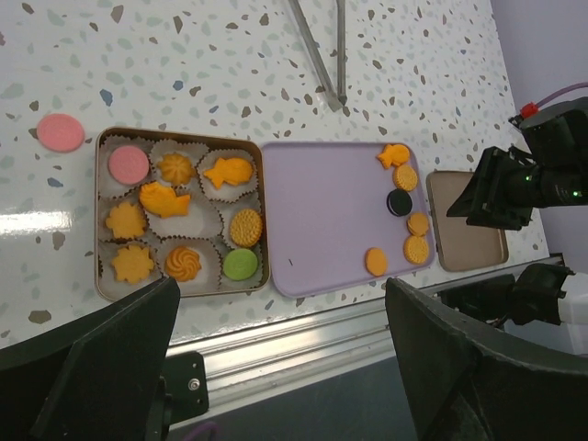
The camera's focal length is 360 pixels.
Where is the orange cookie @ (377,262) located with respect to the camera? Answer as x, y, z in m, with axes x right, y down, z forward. 0.120, 0.060, 0.555
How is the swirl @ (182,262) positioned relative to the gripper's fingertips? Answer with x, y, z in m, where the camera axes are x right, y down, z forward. -0.131, 0.022, 0.274
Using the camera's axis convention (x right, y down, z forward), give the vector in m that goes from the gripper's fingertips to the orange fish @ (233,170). -0.077, -0.092, 0.313
